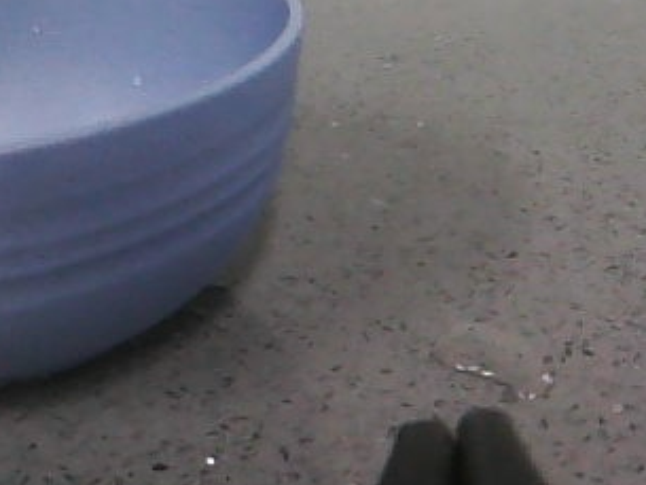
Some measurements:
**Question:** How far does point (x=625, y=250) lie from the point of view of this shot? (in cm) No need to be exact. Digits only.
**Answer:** 28

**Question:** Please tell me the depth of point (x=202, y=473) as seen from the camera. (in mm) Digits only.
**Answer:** 219

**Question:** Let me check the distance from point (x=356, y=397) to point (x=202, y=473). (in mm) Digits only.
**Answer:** 38

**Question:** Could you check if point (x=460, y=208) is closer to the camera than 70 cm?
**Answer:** Yep.

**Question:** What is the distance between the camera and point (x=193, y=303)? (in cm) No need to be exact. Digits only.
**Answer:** 27

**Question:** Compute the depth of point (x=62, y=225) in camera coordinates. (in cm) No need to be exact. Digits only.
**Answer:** 21

